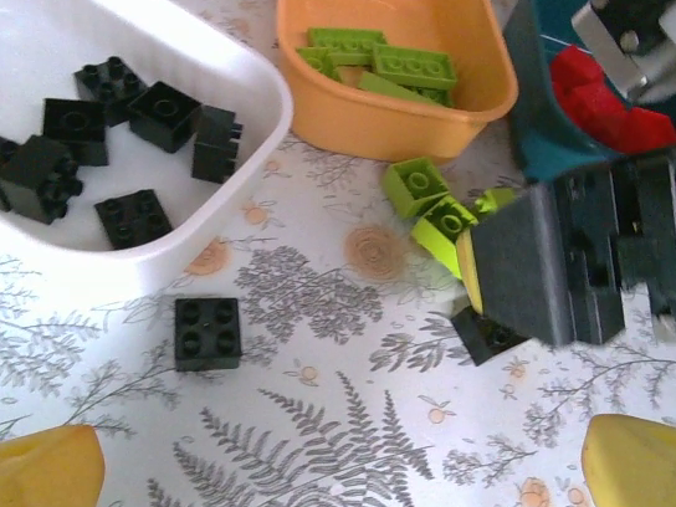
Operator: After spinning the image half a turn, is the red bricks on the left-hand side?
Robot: Yes
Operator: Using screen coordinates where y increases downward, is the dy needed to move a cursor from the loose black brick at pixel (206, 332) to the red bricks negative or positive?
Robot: Negative
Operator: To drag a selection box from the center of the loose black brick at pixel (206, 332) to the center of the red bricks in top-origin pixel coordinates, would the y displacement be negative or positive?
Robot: Negative
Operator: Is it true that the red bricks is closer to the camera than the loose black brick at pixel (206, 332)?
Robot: No
